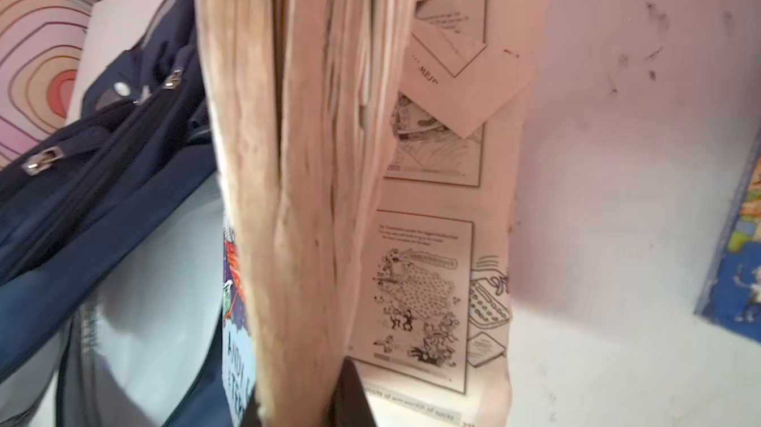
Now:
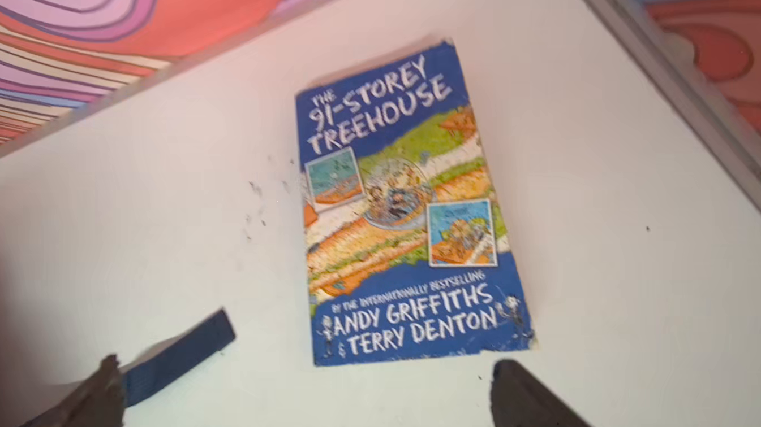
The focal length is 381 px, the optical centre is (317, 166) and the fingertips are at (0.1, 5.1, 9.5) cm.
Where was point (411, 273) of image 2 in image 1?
out of view
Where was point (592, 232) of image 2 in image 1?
out of view
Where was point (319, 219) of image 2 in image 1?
out of view
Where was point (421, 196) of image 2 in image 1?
out of view
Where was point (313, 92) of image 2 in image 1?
out of view
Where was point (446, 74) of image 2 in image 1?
out of view
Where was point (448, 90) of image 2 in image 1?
out of view
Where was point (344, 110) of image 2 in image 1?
out of view
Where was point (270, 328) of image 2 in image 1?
[616, 234]
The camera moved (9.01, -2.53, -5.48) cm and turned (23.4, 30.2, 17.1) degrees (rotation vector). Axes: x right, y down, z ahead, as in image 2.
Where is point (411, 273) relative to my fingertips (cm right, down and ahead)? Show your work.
In image 1: out of view, so can't triangulate
Estimated depth ≈ 25.2 cm
Right of the camera ≈ 6.3 cm
Down from the camera ≈ 6.6 cm
Offset = (right, down, depth) − fingertips = (6.3, 6.6, 25.2) − (0.1, 5.1, 9.5) = (6.2, 1.5, 15.7) cm
If I closed now, would that point be between the fingertips? no
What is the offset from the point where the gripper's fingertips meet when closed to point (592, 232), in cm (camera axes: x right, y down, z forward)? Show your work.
In image 1: out of view, so can't triangulate
Estimated depth ≈ 26.2 cm
Right of the camera ≈ 19.0 cm
Down from the camera ≈ 4.3 cm
Offset = (right, down, depth) − fingertips = (19.0, 4.3, 26.2) − (0.1, 5.1, 9.5) = (18.9, -0.8, 16.7) cm
If I closed now, would that point be between the fingertips? no
